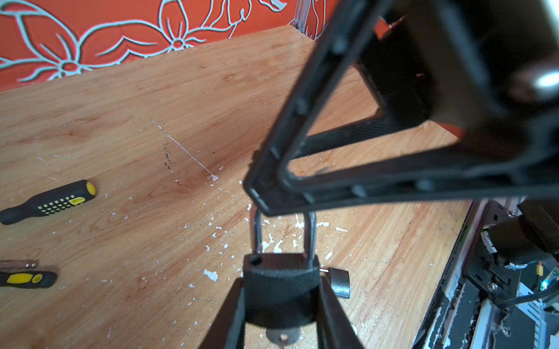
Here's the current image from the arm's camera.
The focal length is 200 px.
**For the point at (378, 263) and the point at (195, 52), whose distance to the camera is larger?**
The point at (195, 52)

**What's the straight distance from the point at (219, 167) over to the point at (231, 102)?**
17 cm

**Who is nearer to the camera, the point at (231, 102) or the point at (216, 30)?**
The point at (231, 102)

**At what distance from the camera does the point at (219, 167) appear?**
36 cm

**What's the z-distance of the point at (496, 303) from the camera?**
31 cm

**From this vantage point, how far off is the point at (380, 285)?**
30 cm

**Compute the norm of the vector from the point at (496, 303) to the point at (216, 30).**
81 cm

